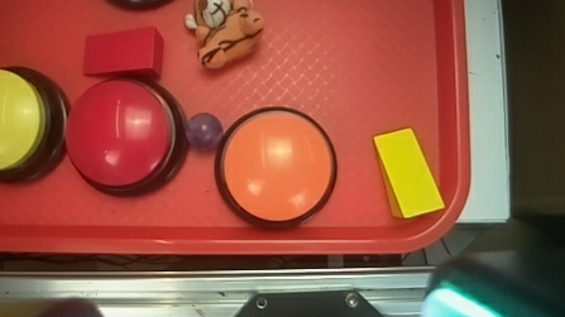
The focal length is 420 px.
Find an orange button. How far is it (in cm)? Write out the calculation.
Location: (276, 168)
Edge pixels: (215, 167), (335, 167)
Apparent span = 335 − 215 = 120 px
Physical span ≈ 8.0 cm
Depth = focal length × physical span / apparent span = 420 × 8.0 / 120 = 28.0 cm
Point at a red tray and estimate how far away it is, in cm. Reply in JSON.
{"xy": [358, 81], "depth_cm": 30.6}
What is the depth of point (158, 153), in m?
0.28
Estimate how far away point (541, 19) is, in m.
0.31
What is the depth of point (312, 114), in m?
0.30
